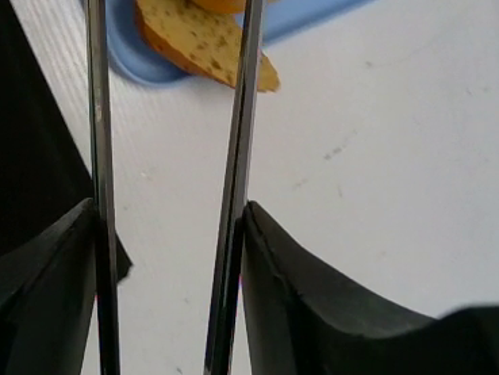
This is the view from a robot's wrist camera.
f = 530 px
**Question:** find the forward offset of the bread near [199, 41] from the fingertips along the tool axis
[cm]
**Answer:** around 15.1 centimetres

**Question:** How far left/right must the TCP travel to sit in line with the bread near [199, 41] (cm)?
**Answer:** 0.9 centimetres to the right

